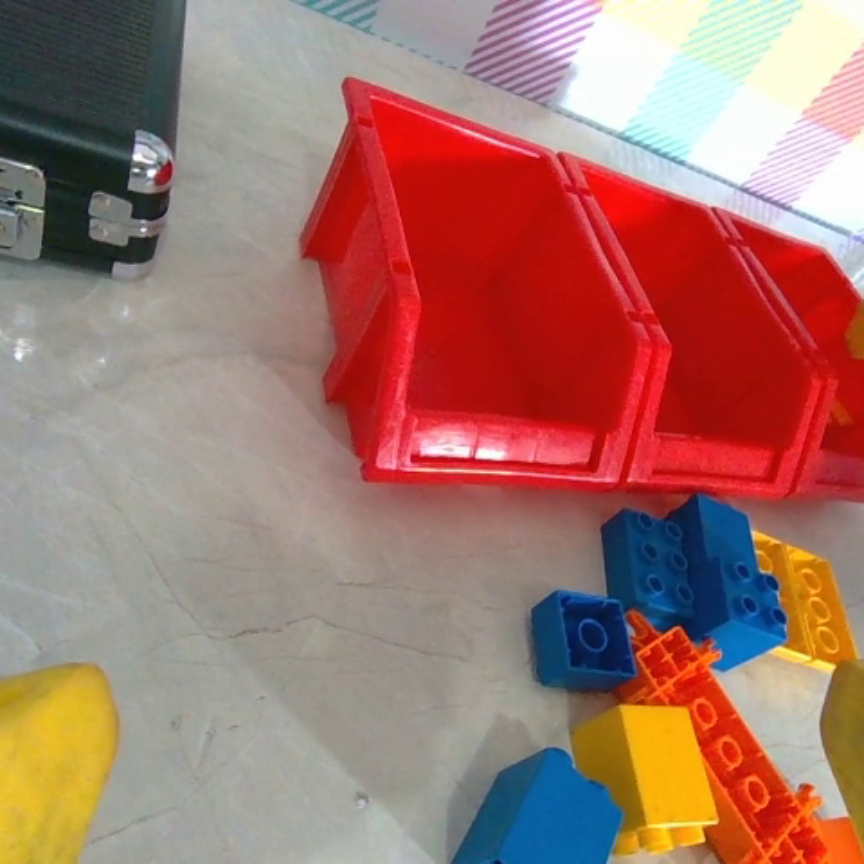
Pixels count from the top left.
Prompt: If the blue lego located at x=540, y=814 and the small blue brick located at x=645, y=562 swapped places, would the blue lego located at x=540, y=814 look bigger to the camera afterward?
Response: No

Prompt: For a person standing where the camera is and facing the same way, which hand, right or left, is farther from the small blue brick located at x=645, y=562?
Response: Left

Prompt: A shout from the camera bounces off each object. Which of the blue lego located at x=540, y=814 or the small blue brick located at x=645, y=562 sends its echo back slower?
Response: The small blue brick

